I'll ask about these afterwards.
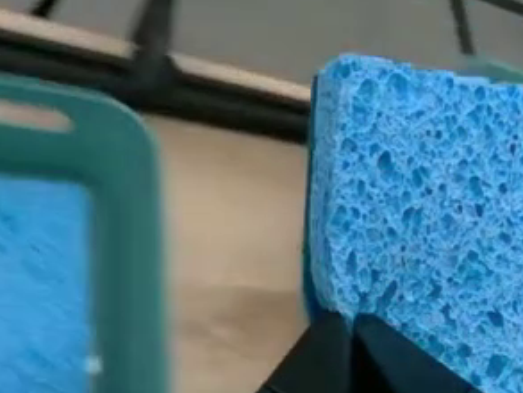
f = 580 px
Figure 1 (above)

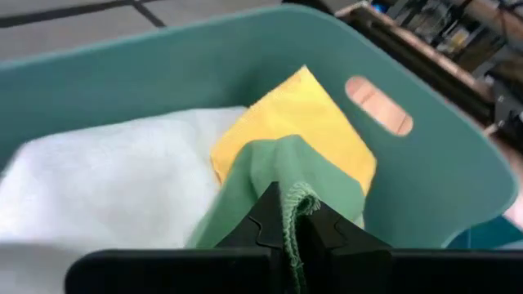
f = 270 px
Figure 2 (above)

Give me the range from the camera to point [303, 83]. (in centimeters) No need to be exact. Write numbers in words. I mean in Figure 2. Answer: eighteen centimetres
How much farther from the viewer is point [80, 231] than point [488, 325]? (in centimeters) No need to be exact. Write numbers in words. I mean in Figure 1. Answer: fifteen centimetres
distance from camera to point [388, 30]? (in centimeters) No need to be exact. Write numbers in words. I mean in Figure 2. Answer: fifty-three centimetres
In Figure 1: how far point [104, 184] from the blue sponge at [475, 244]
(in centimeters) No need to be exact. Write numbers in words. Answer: twenty centimetres
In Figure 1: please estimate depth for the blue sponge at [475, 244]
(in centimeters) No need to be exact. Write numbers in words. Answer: eleven centimetres
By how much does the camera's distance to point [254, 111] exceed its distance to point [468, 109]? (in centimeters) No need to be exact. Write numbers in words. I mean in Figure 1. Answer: twenty-two centimetres
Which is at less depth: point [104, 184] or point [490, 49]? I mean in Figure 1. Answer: point [104, 184]
